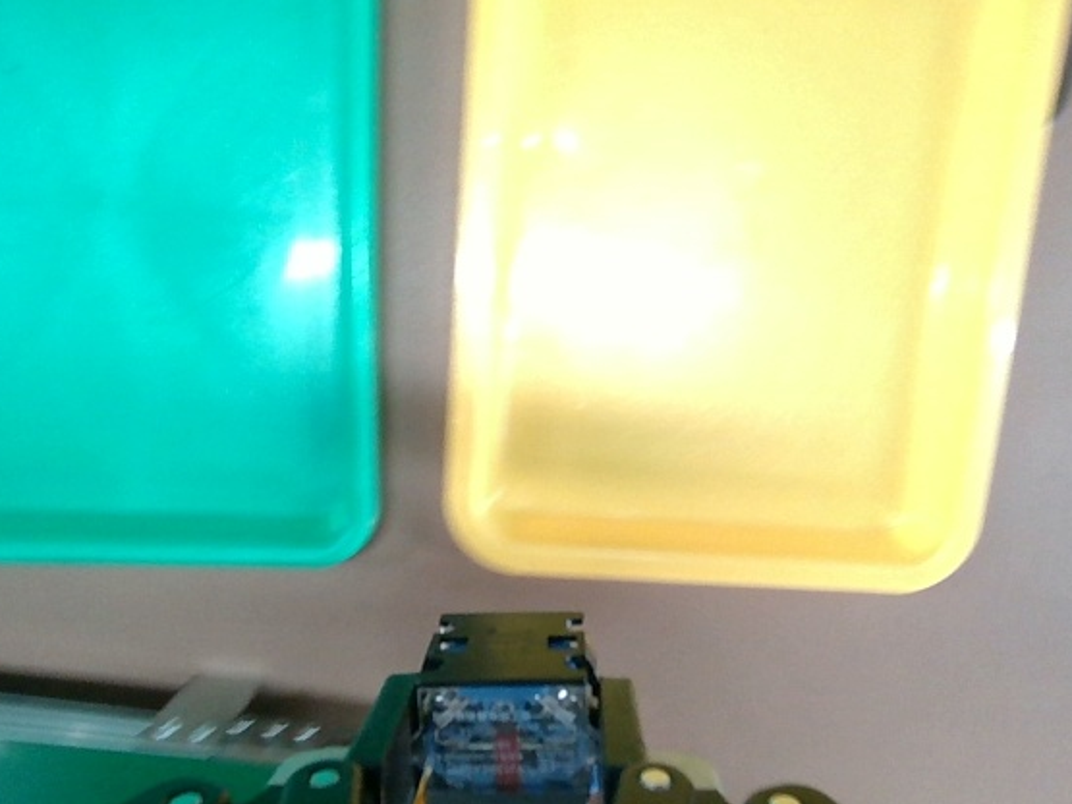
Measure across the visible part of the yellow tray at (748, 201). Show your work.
Actual size ≈ 26.9 cm
Opposite edges: (459, 262), (1018, 290)
Size in the image = sqrt((1018 - 459)^2 + (290 - 262)^2) = 560 px
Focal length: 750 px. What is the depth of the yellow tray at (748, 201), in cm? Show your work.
Distance = focal length * actual size / size in the image = 750 * 26.9 / 560 = 36.0 cm
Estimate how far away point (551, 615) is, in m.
0.165
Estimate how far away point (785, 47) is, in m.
0.357
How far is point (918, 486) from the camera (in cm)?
38.9
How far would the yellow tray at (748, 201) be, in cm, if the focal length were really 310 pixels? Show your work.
Distance = focal length * actual size / size in the image = 310 * 26.9 / 560 = 14.9 cm
